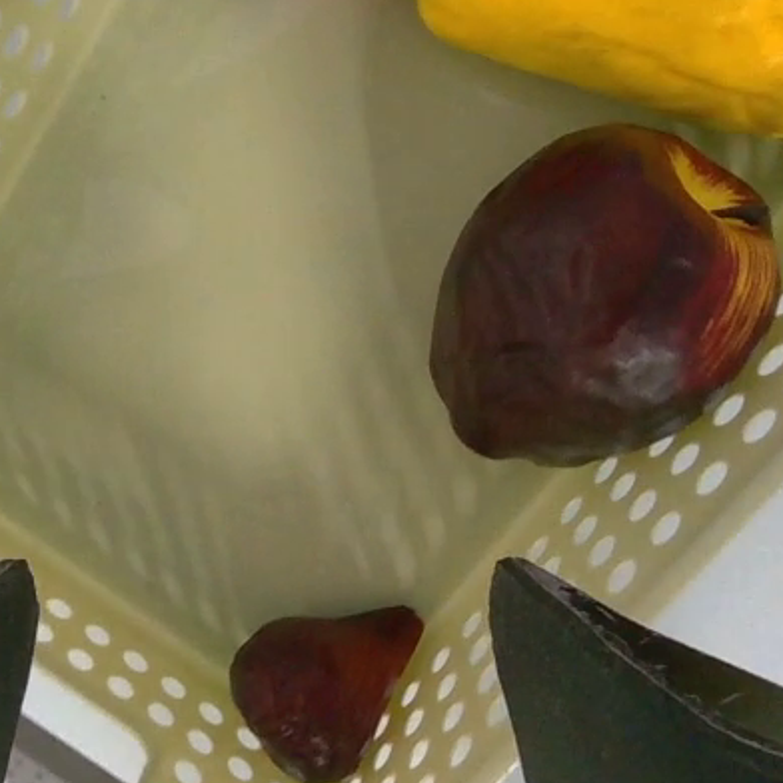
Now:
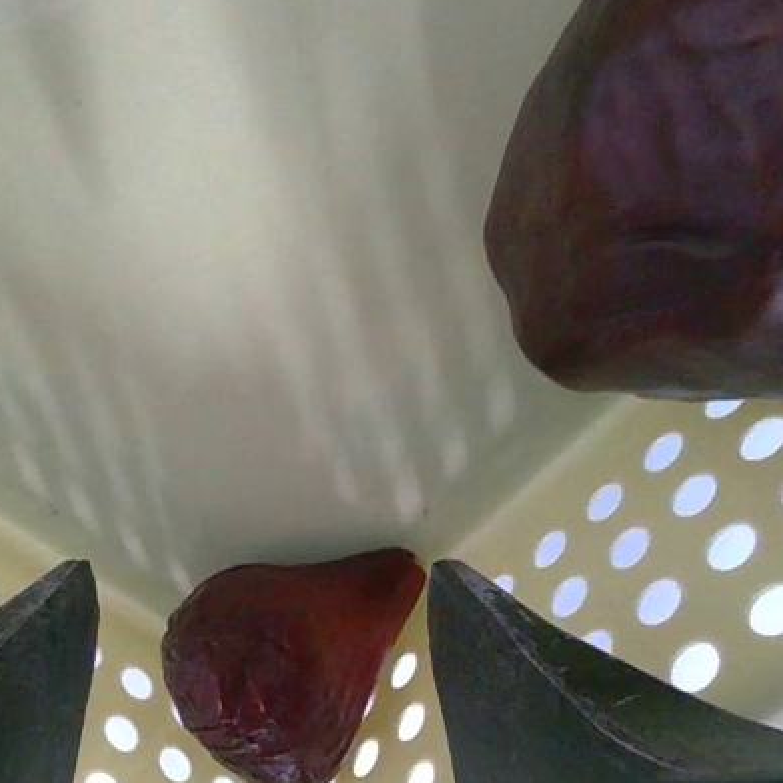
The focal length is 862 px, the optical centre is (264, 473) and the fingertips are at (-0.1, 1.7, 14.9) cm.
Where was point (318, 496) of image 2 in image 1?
[340, 569]
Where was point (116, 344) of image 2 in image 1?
[197, 467]
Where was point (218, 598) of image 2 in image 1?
[268, 642]
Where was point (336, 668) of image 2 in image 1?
[359, 691]
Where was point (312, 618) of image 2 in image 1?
[338, 656]
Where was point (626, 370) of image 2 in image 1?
[515, 438]
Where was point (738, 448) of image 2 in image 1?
[609, 495]
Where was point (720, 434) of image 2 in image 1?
[601, 490]
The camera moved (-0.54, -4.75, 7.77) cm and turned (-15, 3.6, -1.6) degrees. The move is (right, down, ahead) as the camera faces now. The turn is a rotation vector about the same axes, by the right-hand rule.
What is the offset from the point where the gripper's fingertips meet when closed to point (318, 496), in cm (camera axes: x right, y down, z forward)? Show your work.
Same point in image 1: (340, 569)
Lens distortion: small
With the camera's turn undone = (340, 569) rotated by (15, -3.6, 1.6) degrees = (286, 343)
Shift in y = 343 − 496 = -153 px
Pixels from centre = 343 − 473 = -130 px
Depth = (focal length × move down − pixels from centre × move ahead) / shift = (862 × (-4.75) − (-130) × 7.77) / (-153) = (-4094.5 − (-1010.1)) / (-153) = -3084.4 / (-153) = 20.2 cm
Right of the camera = (x − centre x) × depth / focal length = (318 − 264) × 20.2 / 862 = 1.3 cm
Down from the camera = (y − centre y) × depth / focal length = (496 − 473) × 20.2 / 862 = 0.5 cm
Offset = (right, down, depth) − fingertips = (1.3, 0.5, 20.2) − (-0.1, 1.7, 14.9) = (1.4, -1.2, 5.3) cm
Between the fingers? no
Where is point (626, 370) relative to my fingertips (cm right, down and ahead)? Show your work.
Same point in image 1: (515, 438)
Lens distortion: small
With the camera's turn undone = (515, 438) rotated by (15, -3.6, 1.6) degrees = (471, 213)
Shift in y = 213 − 370 = -157 px
Pixels from centre = 213 − 473 = -260 px
Depth = (focal length × move down − pixels from centre × move ahead) / shift = (862 × (-4.75) − (-260) × 7.77) / (-157) = (-4094.5 − (-2020.2)) / (-157) = -2074.3 / (-157) = 13.2 cm
Right of the camera = (x − centre x) × depth / focal length = (626 − 264) × 13.2 / 862 = 5.5 cm
Down from the camera = (y − centre y) × depth / focal length = (370 − 473) × 13.2 / 862 = -1.6 cm
Offset = (right, down, depth) − fingertips = (5.5, -1.6, 13.2) − (-0.1, 1.7, 14.9) = (5.6, -3.3, -1.7) cm
Between the fingers? no
